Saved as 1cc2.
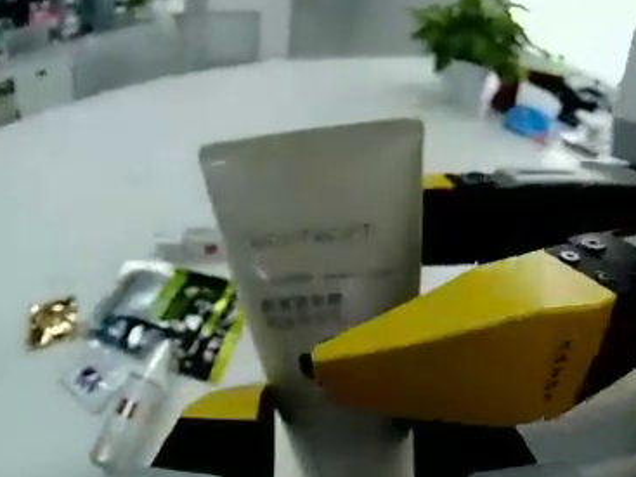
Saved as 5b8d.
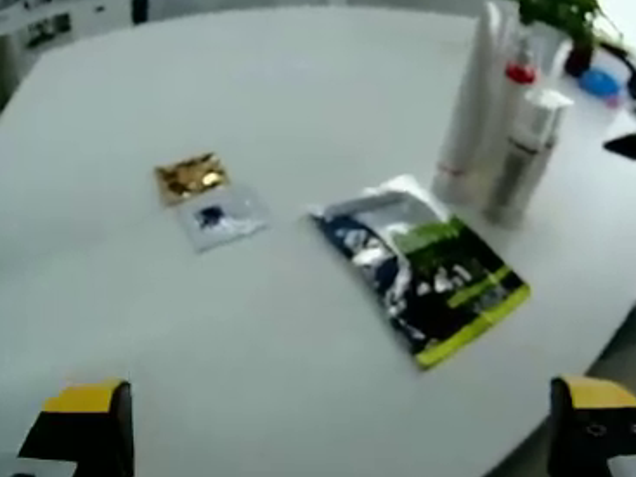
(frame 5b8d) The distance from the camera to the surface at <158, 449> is 15.9 centimeters.
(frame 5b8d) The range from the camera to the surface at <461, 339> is 22.0 centimeters.
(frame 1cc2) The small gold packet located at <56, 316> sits 30.8 centimeters from the camera.
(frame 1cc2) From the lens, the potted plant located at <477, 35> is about 76.0 centimeters away.
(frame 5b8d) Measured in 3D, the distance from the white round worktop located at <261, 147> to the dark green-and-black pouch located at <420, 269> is 20.5 centimeters.
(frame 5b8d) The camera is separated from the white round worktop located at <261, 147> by 36.5 centimeters.
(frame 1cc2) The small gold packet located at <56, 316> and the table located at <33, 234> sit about 17.6 centimeters from each other.
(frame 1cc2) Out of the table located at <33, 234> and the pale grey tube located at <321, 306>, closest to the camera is the pale grey tube.
